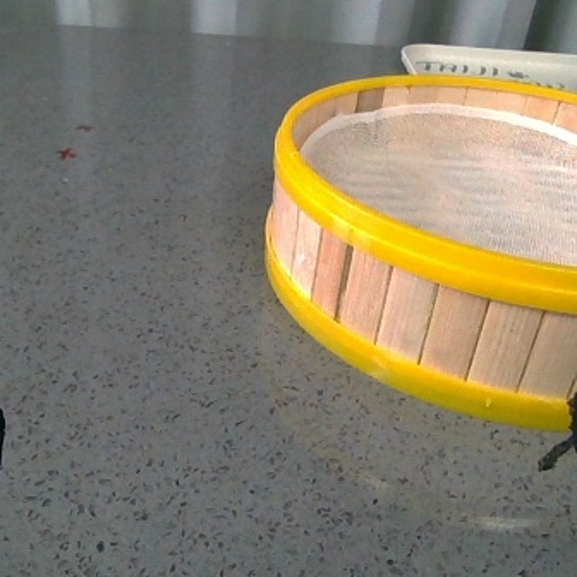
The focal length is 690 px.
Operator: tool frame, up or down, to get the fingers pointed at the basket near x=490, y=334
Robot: down
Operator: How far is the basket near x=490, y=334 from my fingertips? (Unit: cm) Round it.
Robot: 16
